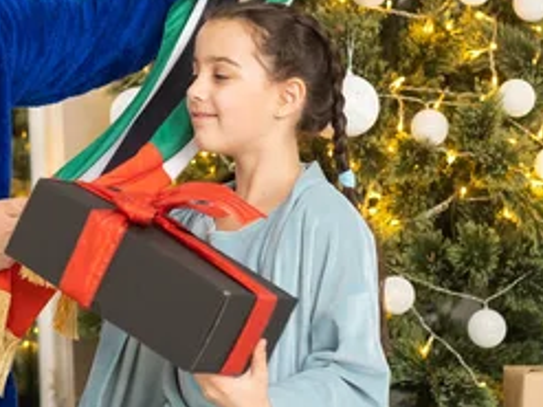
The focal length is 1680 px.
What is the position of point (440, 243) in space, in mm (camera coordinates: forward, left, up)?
(3096, -309, -72)

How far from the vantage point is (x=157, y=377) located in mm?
2423

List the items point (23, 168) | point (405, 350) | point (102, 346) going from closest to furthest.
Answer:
point (102, 346)
point (405, 350)
point (23, 168)

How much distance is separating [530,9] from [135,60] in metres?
0.78

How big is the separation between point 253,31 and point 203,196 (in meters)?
0.28

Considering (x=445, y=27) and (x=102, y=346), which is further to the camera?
(x=445, y=27)

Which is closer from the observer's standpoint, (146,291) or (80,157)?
(146,291)

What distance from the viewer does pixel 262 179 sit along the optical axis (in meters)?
2.35

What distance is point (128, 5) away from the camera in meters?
2.73

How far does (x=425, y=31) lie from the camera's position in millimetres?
3115

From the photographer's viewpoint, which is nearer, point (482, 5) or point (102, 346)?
point (102, 346)

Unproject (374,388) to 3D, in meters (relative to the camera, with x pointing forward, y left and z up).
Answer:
(2.16, -0.13, -0.24)

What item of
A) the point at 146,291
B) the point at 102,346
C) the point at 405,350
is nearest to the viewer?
the point at 146,291

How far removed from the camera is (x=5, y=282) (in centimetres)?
238

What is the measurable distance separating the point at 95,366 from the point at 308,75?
1.73 ft

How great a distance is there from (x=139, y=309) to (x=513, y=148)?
116cm

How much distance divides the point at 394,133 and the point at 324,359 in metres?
0.98

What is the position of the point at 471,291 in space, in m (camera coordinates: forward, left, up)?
(3.16, -0.37, -0.16)

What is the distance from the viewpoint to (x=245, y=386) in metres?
2.05

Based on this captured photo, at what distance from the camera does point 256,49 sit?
232 cm

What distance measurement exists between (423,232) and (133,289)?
1.13 metres

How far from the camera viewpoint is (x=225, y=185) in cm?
233

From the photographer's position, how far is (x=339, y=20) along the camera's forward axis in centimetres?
301
